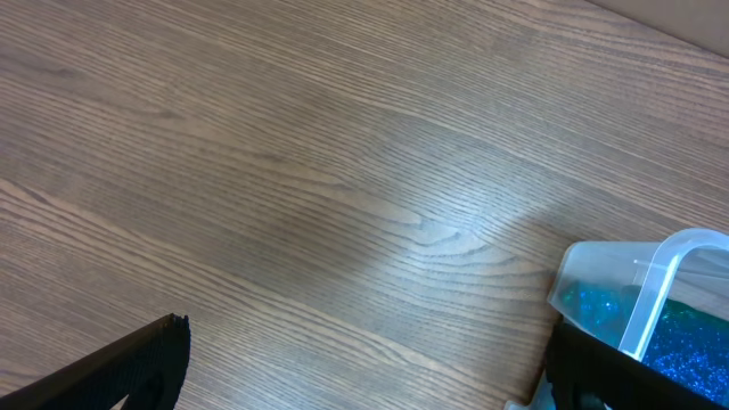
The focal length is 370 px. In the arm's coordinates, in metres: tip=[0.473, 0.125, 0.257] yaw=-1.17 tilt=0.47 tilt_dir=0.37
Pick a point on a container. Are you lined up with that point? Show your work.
Container: pixel (641, 272)
Where the gripper would land: (360, 245)
Gap right in the image ≈ 0.180 m
Gap up in the image ≈ -0.004 m
Image right, in the arm's axes = (cos(yaw), sin(yaw)) = (cos(-1.17), sin(-1.17)) = (0.390, -0.921)
Image up, in the arm's axes = (-sin(yaw), cos(yaw)) = (0.921, 0.390)
Move = gap right × image right + gap up × image up = 0.180 × (0.390, -0.921) + (-0.004) × (0.921, 0.390) = (0.067, -0.167) m
New position = tip + move = (0.473, 0.125) + (0.067, -0.167) = (0.540, -0.042) m
Distance to move = √(0.067² + (-0.167)²) = 0.180 m
Lined up (within 0.02 m)? 0.180 ≥ 0.02, so no
